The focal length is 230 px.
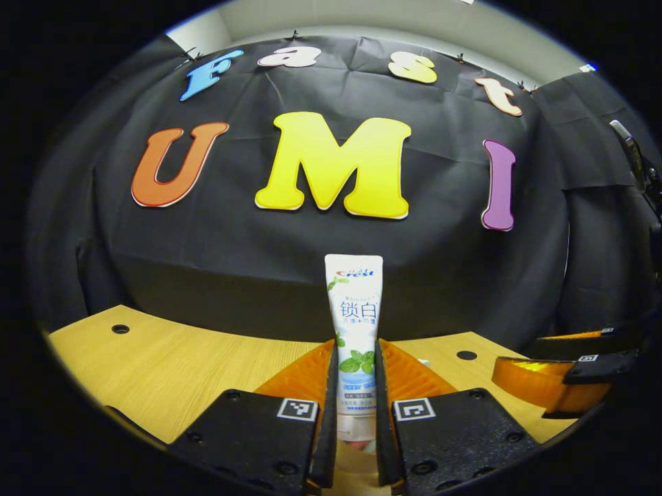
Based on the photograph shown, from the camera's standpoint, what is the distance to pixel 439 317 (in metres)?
0.452

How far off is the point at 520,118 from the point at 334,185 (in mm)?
841

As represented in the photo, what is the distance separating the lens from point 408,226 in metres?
0.454

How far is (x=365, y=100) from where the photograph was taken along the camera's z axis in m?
0.469

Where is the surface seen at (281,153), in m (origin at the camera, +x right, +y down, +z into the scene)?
(-0.122, -0.250, 0.461)

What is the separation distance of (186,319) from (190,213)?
269mm

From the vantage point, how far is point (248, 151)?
46.5 cm

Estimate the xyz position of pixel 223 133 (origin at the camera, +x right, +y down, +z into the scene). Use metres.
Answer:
(-0.307, -0.349, 0.464)

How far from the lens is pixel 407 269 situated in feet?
1.456

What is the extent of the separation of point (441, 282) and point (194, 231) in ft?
1.893

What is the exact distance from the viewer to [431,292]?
44.9cm

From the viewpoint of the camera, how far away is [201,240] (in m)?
0.416

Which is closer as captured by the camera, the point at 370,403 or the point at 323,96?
the point at 370,403

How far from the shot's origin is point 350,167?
18.16 inches

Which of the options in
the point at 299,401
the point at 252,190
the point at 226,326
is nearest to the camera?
the point at 299,401

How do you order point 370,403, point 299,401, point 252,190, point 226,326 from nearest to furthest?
point 299,401, point 370,403, point 226,326, point 252,190

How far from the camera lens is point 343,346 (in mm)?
124

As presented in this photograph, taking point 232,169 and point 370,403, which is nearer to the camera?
point 370,403

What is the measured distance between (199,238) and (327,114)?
17.92 inches

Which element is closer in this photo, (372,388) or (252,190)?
(372,388)

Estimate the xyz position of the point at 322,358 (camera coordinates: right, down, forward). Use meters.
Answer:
(-0.007, 0.074, 0.114)

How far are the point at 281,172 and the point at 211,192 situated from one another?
174mm

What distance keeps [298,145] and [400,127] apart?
0.267 metres
